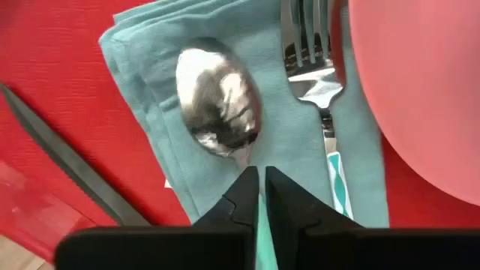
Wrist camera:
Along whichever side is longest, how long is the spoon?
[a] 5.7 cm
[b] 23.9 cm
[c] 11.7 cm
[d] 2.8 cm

[a]

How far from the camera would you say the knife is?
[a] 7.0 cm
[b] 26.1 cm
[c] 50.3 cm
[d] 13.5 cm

[d]

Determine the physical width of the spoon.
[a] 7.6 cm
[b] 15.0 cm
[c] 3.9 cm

[c]

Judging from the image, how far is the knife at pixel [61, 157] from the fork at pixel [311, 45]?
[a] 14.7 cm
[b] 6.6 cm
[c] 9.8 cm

[a]

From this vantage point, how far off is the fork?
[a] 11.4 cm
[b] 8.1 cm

[a]

